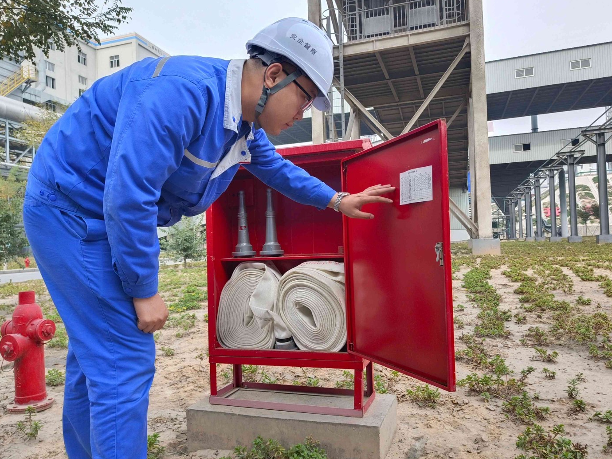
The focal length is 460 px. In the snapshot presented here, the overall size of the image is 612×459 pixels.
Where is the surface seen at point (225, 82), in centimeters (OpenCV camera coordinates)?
(-31, -56, 177)

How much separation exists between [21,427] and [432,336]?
286cm

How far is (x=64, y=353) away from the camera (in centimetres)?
565

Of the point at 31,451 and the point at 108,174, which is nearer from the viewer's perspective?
the point at 108,174

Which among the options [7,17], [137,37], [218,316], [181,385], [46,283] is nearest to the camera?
[46,283]

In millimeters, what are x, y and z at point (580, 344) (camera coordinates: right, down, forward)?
(2871, 1202, 4836)

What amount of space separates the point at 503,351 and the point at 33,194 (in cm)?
450

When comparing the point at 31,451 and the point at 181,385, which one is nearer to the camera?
the point at 31,451

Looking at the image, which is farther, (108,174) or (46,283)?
(46,283)

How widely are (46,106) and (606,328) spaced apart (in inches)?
1300

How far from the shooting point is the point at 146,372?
5.64 feet

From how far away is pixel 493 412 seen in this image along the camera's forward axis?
10.4ft

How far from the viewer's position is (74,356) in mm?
2005

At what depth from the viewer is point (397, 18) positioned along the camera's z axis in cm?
1643

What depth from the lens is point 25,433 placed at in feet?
10.2

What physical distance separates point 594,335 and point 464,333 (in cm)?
132

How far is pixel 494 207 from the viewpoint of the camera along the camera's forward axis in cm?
6483

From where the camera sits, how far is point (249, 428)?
2810 millimetres

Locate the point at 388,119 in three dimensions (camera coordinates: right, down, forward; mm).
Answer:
(4403, -5913, 24890)

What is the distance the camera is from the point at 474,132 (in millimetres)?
15594

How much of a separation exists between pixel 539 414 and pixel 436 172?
75.9 inches

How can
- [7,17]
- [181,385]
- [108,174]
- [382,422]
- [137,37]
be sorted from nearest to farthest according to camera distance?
[108,174]
[382,422]
[181,385]
[7,17]
[137,37]

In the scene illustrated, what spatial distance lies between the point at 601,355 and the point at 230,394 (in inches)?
137
